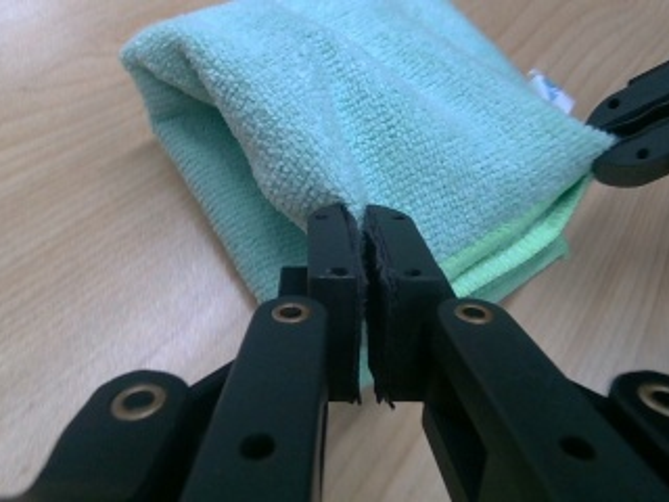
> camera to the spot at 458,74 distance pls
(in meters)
0.14 m
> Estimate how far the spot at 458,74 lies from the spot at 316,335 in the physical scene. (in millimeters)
102 mm
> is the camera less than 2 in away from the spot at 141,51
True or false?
false
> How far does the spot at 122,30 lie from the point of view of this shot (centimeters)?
18 cm
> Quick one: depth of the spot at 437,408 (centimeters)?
8 cm
